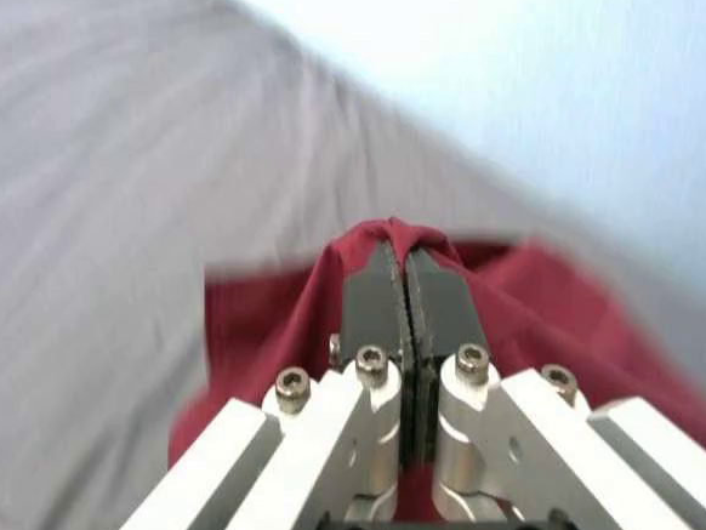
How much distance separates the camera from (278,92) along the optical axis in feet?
1.959

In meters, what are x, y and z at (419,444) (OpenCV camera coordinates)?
(0.016, 0.034, 0.098)

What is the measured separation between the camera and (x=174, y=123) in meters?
0.549

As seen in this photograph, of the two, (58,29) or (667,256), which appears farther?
(58,29)

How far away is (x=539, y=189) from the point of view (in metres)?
0.528

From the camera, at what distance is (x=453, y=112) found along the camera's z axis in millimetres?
575

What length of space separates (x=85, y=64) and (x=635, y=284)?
77.8 centimetres

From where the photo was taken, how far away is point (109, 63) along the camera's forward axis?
612 mm

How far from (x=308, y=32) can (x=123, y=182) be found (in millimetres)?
375

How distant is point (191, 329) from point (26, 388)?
0.455 ft

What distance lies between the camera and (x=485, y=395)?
0.272 feet

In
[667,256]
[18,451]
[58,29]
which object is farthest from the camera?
[58,29]

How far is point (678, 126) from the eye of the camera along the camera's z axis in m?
0.398

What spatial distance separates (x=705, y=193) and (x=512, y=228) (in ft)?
0.628

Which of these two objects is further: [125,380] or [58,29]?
[58,29]

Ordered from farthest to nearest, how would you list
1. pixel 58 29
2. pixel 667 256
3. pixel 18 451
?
pixel 58 29
pixel 667 256
pixel 18 451

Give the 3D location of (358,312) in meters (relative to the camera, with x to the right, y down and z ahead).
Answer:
(0.001, 0.009, 0.104)

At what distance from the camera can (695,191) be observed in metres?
0.411

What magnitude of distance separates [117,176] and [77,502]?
30.5cm

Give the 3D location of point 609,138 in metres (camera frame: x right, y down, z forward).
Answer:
(0.294, -0.108, 0.447)

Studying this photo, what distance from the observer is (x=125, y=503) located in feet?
0.988

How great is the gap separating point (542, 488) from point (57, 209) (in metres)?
0.556

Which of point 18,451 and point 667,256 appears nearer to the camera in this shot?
point 18,451
